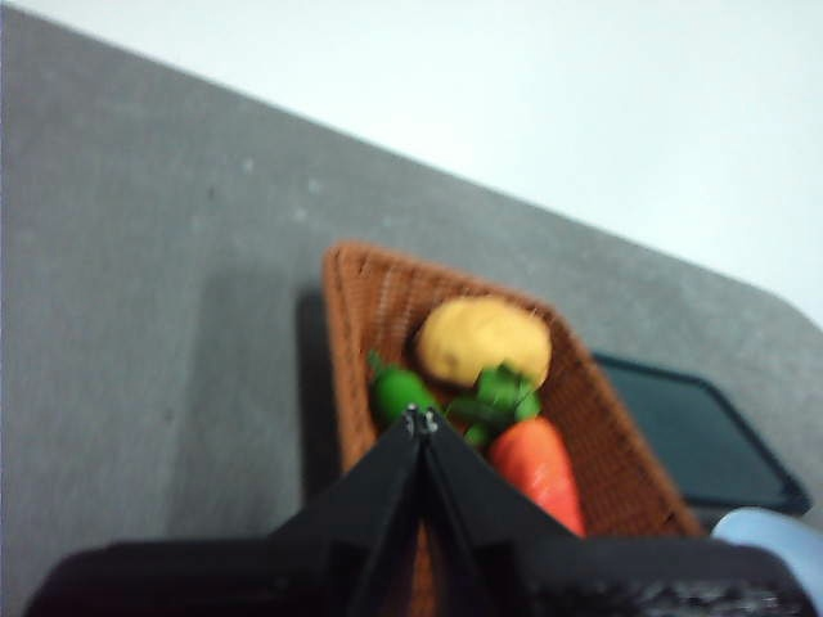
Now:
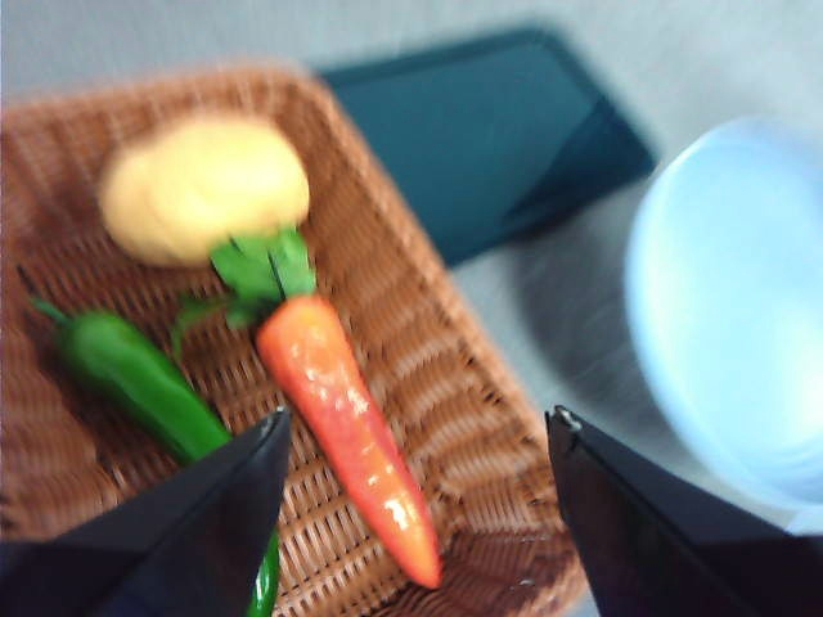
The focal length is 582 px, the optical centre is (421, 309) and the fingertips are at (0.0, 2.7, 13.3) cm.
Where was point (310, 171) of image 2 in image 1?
[550, 363]
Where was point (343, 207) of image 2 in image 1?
[567, 393]
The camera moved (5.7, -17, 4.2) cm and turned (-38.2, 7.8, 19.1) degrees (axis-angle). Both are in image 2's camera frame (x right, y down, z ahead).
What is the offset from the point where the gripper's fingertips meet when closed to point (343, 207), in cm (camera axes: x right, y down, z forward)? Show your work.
Match in image 1: (567, 393)
Lens distortion: small
Corrected for the turn = (567, 393) rotated by (38.2, -7.8, -19.1) degrees = (450, -66)
Disparity in y = -66 - 207 = -273 px
Pixels from centre = -66 - 309 = -375 px
Depth = (focal length * move down - pixels from centre * move ahead) / disparity = (582 * (-17) - (-375) * 4.2) / (-273) = (-9894 - (-1575)) / (-273) = -8319 / (-273) = 30.5 cm
Right of the camera = (x - centre x) * depth / focal length = (343 - 421) * 30.5 / 582 = -4.1 cm
Down from the camera = (y - centre y) * depth / focal length = (207 - 309) * 30.5 / 582 = -5.3 cm
Offset = (right, down, depth) - fingertips = (-4.1, -5.3, 30.5) - (0.0, 2.7, 13.3) = (-4.1, -8.0, 17.2) cm
Between the fingers? no
